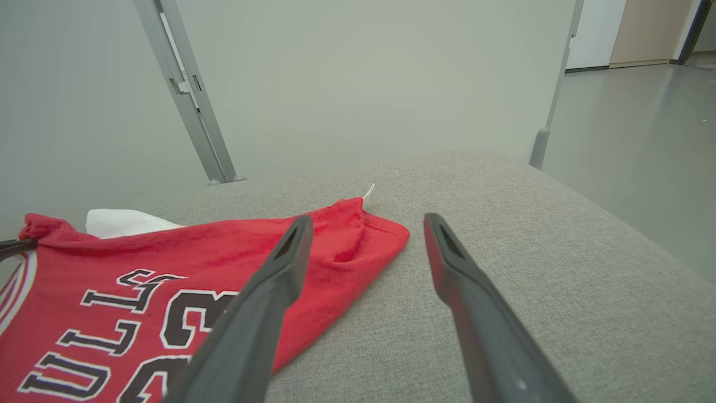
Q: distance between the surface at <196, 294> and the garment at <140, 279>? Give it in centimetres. The Euclidean distance from the surface at <196, 294> to the garment at <140, 279> measures 6.1 cm.
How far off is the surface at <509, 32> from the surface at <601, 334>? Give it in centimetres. Straight-line distance, the surface at <601, 334> to the surface at <509, 32>: 76.9 cm.
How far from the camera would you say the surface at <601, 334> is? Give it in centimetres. The z-distance from the camera to the surface at <601, 334> is 18.3 cm.
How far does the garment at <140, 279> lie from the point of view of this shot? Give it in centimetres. The z-distance from the camera to the garment at <140, 279> is 23.1 cm.
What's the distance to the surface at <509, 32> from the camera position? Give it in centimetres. The z-distance from the camera to the surface at <509, 32> is 69.6 cm.
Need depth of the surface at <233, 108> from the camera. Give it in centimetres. The distance between the lens and the surface at <233, 108> is 66.5 cm.
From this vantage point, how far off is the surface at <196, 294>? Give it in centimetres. Measured from the camera, the surface at <196, 294> is 21.6 cm away.
